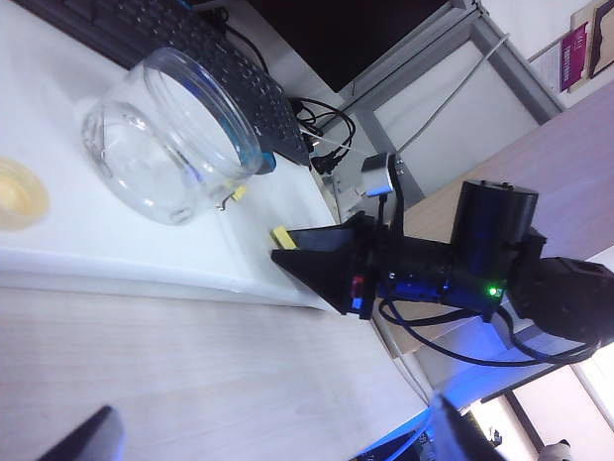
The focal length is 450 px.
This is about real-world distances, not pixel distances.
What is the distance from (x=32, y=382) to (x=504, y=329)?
0.757 m

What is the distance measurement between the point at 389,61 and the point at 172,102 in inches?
30.05

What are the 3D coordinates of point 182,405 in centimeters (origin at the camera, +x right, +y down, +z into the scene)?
(-8.3, 11.7, 30.3)

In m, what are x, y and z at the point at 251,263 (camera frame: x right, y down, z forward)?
(-0.046, 0.027, 0.372)

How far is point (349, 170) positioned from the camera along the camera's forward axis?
3.183ft

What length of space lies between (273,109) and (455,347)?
0.541 meters

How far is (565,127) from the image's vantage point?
718mm

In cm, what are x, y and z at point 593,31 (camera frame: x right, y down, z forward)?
(91.6, -63.7, 142.0)

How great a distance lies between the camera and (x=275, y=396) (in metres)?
0.400

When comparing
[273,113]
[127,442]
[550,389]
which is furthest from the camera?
[550,389]

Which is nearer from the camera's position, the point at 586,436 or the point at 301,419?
the point at 301,419

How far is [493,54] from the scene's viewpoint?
93.1 centimetres

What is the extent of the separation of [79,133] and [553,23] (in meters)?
1.392

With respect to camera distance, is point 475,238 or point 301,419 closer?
point 475,238

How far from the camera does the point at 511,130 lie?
2.984 ft

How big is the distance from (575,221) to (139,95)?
0.669m

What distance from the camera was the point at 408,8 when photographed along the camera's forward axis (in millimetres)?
645

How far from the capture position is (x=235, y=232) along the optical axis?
37.6 cm

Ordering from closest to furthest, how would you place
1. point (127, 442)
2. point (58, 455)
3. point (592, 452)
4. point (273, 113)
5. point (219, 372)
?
point (58, 455), point (127, 442), point (219, 372), point (273, 113), point (592, 452)

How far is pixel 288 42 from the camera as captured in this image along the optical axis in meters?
0.620

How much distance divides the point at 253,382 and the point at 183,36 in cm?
33.3

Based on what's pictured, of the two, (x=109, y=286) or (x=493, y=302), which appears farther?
(x=493, y=302)

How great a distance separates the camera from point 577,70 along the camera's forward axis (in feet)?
5.379
